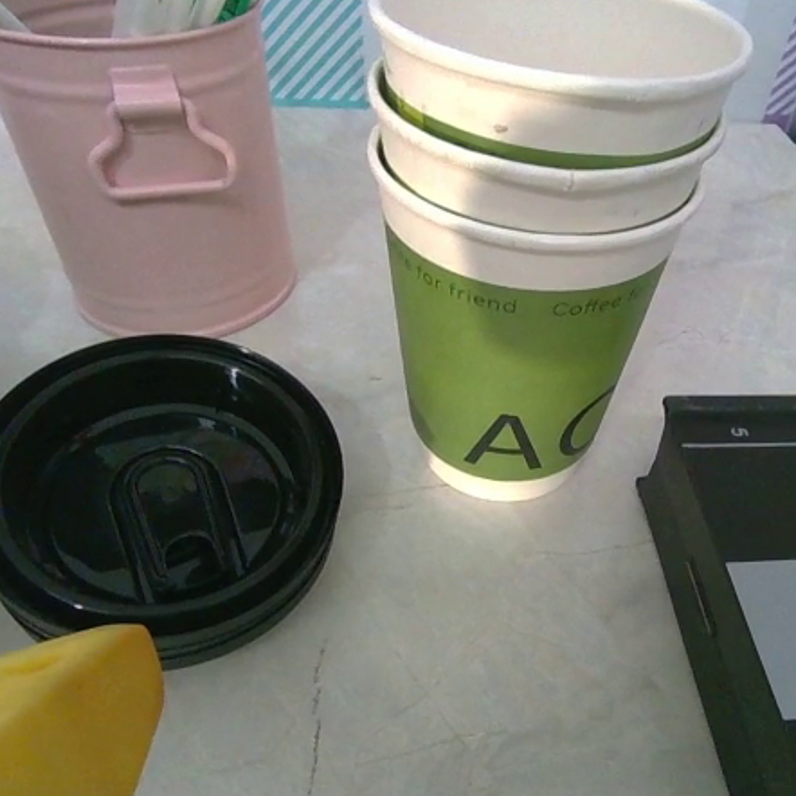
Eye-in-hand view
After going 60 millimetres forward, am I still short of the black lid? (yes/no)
yes
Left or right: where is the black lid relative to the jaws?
left
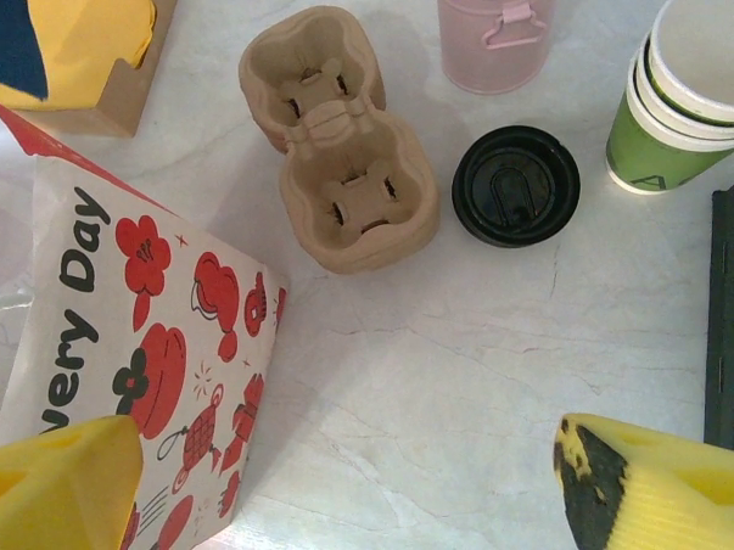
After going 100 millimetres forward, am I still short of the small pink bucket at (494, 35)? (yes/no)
yes
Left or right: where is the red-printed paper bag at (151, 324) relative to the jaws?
left
